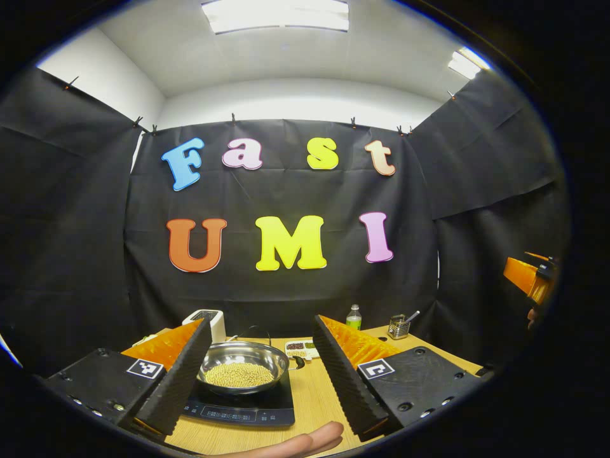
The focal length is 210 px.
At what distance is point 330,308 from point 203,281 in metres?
0.64

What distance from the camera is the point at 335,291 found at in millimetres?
964

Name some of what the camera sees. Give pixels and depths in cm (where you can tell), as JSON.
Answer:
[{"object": "cooktop", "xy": [244, 407]}, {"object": "pot", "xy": [243, 365], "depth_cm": 44.1}]

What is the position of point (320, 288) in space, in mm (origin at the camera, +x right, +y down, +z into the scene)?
(84, 329, 961)

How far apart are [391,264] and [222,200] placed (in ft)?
3.14

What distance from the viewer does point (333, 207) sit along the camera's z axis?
42.06 inches

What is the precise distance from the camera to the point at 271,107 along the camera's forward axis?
1.42m

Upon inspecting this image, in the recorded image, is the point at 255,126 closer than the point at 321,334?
No

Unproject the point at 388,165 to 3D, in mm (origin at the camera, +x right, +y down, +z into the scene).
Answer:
(538, -441, 1148)

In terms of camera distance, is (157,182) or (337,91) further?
(337,91)

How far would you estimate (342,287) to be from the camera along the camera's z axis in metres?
0.97

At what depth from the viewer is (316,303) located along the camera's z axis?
3.081 ft

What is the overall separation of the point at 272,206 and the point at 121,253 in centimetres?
83.7

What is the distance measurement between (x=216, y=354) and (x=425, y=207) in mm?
1281

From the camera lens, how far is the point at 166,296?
2.548 feet

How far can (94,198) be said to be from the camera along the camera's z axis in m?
0.54

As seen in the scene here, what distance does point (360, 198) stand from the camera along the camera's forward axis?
1087 millimetres

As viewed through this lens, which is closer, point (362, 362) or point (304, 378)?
point (362, 362)
